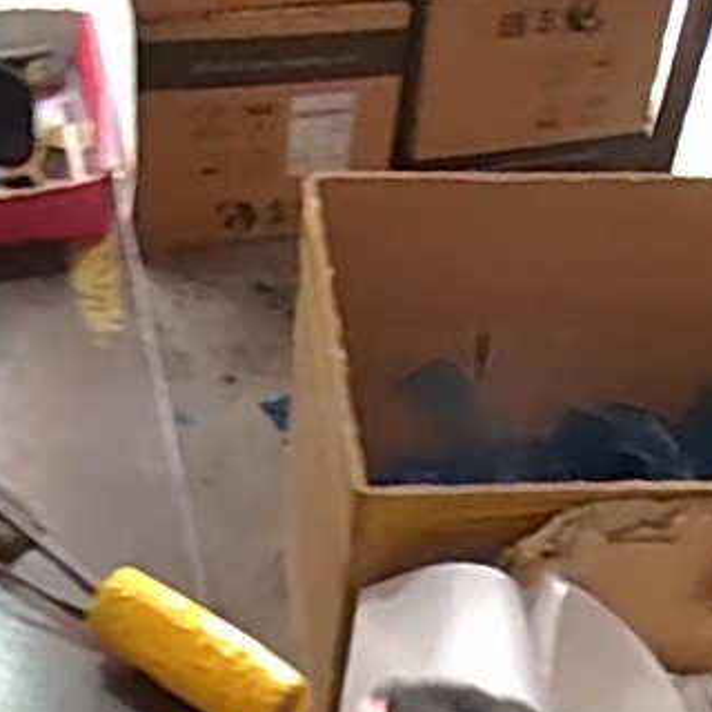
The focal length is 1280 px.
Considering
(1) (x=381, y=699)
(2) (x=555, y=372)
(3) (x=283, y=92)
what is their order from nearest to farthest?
1. (1) (x=381, y=699)
2. (2) (x=555, y=372)
3. (3) (x=283, y=92)

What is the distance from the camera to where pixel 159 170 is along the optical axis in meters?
1.93

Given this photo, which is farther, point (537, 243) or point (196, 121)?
point (196, 121)

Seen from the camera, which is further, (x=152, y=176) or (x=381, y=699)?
(x=152, y=176)

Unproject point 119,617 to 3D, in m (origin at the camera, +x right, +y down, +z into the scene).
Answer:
(-0.106, 0.117, 0.579)

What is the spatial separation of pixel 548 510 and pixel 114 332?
379 millimetres

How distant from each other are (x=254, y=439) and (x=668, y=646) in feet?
2.44

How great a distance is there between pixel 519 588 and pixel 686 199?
0.52 m

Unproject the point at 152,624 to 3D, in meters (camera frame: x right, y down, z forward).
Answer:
(-0.089, 0.117, 0.566)

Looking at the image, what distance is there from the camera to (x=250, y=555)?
157.1cm

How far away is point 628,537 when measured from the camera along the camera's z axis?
3.238 ft

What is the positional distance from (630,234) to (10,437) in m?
0.82

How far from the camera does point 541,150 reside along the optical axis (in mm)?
2063

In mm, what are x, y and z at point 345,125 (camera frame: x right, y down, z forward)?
(-15, -345, 1911)

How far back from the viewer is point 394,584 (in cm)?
99.7

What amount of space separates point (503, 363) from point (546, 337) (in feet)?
0.18

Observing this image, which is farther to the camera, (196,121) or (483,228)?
(196,121)

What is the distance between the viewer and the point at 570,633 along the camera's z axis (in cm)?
96.0

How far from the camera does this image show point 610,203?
130.2 cm

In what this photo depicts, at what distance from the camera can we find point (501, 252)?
4.379 feet

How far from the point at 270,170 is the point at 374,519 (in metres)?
1.02

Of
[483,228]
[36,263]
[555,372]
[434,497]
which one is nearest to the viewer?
[36,263]

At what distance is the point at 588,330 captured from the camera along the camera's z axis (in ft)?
4.63
